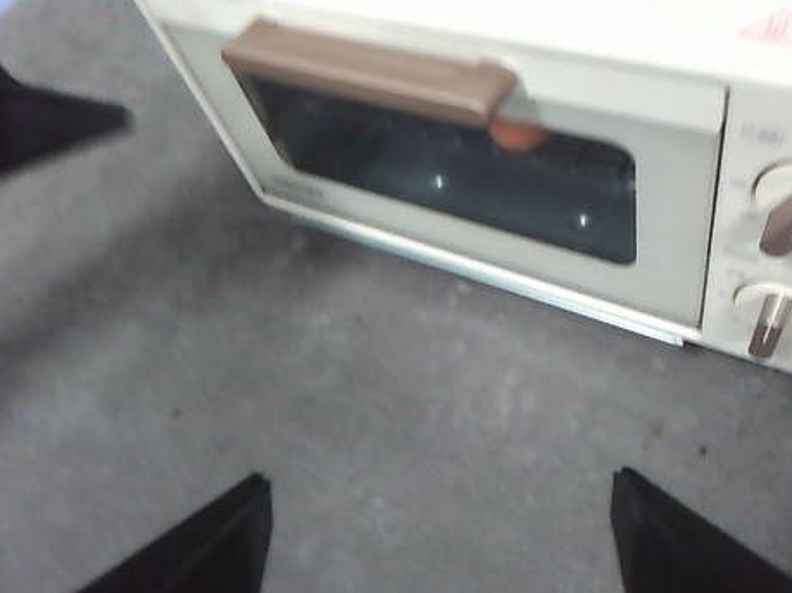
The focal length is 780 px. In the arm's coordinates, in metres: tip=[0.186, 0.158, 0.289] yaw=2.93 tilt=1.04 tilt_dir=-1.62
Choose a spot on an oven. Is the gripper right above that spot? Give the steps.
Oven: pixel (565, 90)
Where the gripper would land: below the picture
Offset right in the picture ≈ 0.027 m
Offset up in the picture ≈ 0.197 m
Picture right, in the arm's axes = (cos(yaw), sin(yaw)) = (cos(2.93), sin(2.93)) = (-0.978, 0.210)
Picture up, in the arm's axes = (-sin(yaw), cos(yaw)) = (-0.210, -0.978)
Move = offset right × picture right + offset up × picture up = 0.027 × (-0.978, 0.210) + 0.197 × (-0.210, -0.978) = (-0.068, -0.187) m
New position = tip + move = (0.186, 0.158) + (-0.068, -0.187) = (0.118, -0.029) m
Distance to move = √((-0.068)² + (-0.187)²) = 0.199 m
Lined up (within 0.02 m)? 0.199 ≥ 0.02, so no
